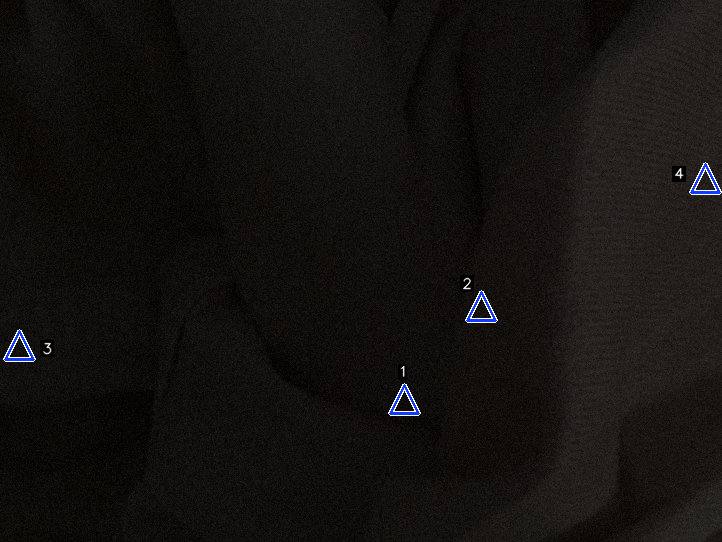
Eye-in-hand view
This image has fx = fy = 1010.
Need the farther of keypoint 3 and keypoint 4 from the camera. Keypoint 3
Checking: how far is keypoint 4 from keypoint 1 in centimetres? About 3.6 cm
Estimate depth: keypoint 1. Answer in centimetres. About 9.8 cm
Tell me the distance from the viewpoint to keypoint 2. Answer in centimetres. About 8.1 cm
